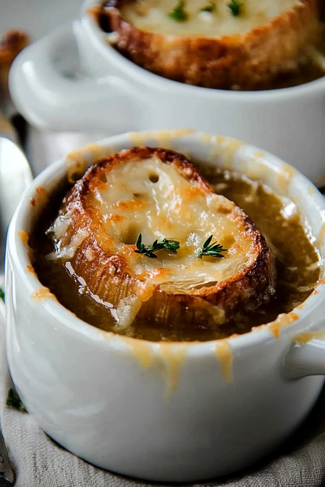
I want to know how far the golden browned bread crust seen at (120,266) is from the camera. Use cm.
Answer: 33.3
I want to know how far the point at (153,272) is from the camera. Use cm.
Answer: 33.4
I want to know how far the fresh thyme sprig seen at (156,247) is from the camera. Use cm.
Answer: 34.0
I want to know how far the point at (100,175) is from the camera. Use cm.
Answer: 36.6
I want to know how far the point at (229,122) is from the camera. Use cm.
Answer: 42.5
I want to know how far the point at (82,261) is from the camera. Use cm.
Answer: 34.3
